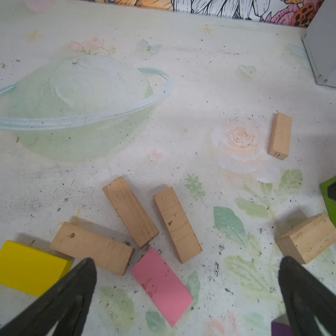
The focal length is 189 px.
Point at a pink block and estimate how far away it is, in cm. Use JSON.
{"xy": [162, 286], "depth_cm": 18.0}
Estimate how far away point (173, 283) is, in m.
0.18
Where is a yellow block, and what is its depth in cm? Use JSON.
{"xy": [25, 269], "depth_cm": 17.1}
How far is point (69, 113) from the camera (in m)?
0.27
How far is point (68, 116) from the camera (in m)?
0.27
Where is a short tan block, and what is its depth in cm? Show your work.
Location: (307, 237)
Opposite edges: (284, 254), (333, 224)
Size in the image = sqrt((333 - 284)^2 + (254 - 224)^2) = 57 px
Actual size ≈ 6.6 cm
Depth = focal length * actual size / size in the image = 189 * 6.6 / 57 = 21.9 cm
